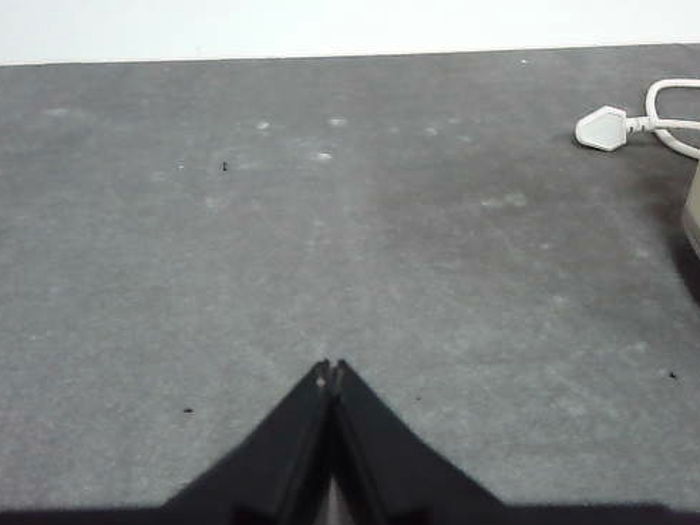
the white plug grip opening (cm): 3.7
the white plug camera depth (cm): 50.4
